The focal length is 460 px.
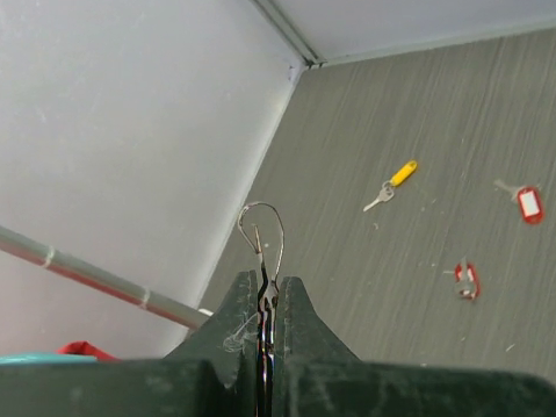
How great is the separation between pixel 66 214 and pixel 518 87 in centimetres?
67.6

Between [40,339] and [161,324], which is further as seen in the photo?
[161,324]

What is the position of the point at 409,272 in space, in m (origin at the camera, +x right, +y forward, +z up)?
(0.174, 0.601, -0.085)

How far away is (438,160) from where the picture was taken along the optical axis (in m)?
0.66

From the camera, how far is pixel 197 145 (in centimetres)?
83.7

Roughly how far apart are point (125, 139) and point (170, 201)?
13.1 centimetres

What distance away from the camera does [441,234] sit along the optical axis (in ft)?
1.96

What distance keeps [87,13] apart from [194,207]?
1.163 feet

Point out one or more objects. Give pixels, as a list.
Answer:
- keyring (262, 228)

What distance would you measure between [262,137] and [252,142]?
0.081 ft

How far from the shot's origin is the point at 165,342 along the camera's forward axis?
821 mm

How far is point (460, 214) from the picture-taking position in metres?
0.59

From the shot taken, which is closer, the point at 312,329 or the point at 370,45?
the point at 312,329

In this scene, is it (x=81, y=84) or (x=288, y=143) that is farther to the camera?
(x=288, y=143)

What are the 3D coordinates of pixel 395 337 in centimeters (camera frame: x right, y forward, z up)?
(14.9, 57.0, -16.3)

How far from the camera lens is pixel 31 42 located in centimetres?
63.4

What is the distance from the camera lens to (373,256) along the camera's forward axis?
0.65m

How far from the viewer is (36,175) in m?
0.65
